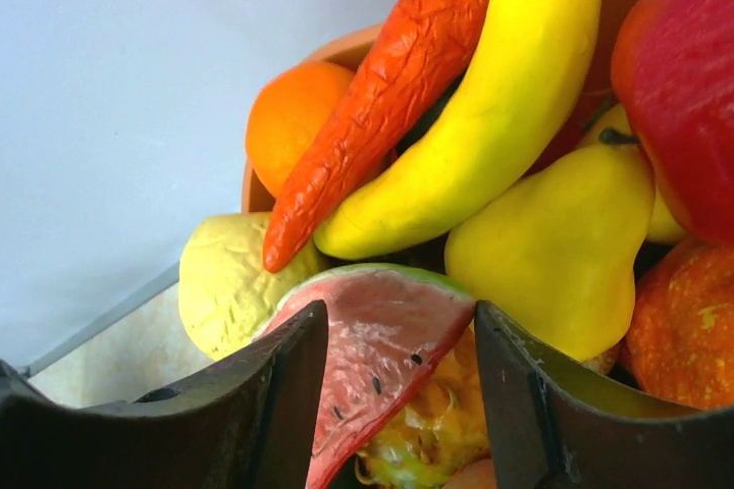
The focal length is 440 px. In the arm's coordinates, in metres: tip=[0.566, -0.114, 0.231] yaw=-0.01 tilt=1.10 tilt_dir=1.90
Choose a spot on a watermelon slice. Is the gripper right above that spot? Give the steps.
Watermelon slice: pixel (399, 308)
Going straight down, the gripper lands at: (401, 308)
Offset right in the picture ~ 0.006 m
Offset up in the picture ~ 0.000 m
Picture right, in the arm's axes = (cos(yaw), sin(yaw)) = (cos(-0.01), sin(-0.01)) = (1.000, -0.010)
Picture up, in the arm's axes = (-sin(yaw), cos(yaw)) = (0.010, 1.000)
Move = offset right * picture right + offset up * picture up = 0.006 * (1.000, -0.010) + 0.000 * (0.010, 1.000) = (0.006, 0.000) m
New position = tip + move = (0.566, -0.114) + (0.006, 0.000) = (0.572, -0.114) m
Distance to move = sqrt(0.006**2 + 0.000**2) = 0.006 m
Lined up (within 0.02 m)? 0.006 < 0.02, so yes
